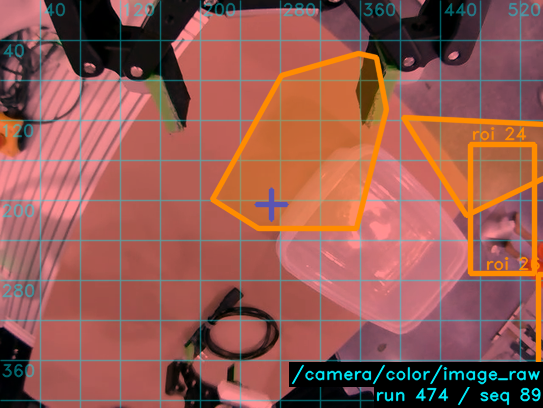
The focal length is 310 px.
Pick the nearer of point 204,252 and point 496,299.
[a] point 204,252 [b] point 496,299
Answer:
[a] point 204,252
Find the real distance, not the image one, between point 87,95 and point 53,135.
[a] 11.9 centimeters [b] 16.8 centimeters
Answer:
[a] 11.9 centimeters
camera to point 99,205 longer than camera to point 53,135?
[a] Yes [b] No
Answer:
[b] No
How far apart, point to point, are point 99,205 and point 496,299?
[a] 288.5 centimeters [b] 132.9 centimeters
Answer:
[a] 288.5 centimeters
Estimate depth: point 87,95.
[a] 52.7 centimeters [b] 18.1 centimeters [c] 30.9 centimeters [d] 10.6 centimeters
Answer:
[a] 52.7 centimeters
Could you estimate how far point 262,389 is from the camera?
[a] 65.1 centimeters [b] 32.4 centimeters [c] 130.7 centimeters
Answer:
[a] 65.1 centimeters
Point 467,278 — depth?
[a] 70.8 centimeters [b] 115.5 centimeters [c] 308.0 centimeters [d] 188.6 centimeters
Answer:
[d] 188.6 centimeters
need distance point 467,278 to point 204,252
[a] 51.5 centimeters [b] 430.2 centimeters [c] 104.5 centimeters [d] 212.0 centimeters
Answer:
[d] 212.0 centimeters
